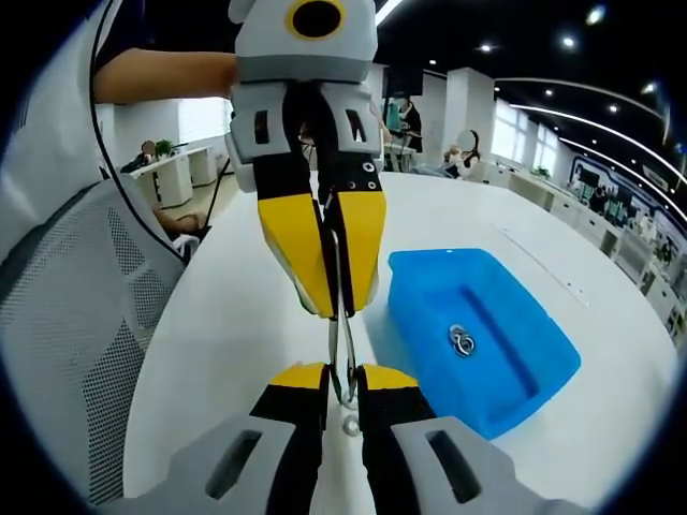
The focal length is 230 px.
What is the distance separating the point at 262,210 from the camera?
3.07 inches

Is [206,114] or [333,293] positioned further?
[206,114]

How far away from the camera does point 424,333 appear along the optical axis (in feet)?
0.484

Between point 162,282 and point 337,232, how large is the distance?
267 mm

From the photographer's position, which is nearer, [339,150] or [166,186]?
[339,150]

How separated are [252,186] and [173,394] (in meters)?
0.165

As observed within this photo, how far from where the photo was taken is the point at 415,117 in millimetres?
2215

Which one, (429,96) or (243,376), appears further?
(429,96)

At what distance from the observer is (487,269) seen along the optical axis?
0.211 meters

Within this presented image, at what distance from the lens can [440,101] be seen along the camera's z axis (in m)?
3.504

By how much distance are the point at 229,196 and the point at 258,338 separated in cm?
316.2

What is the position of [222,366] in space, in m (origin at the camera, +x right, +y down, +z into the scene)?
(-0.097, 0.082, 0.148)

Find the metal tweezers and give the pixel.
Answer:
[341, 322]

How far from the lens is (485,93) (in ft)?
8.876

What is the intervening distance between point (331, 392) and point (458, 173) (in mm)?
2379

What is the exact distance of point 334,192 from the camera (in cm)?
9.1

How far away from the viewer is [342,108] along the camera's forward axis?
102 millimetres

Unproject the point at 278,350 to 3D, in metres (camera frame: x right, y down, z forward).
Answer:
(-0.054, 0.071, 0.169)
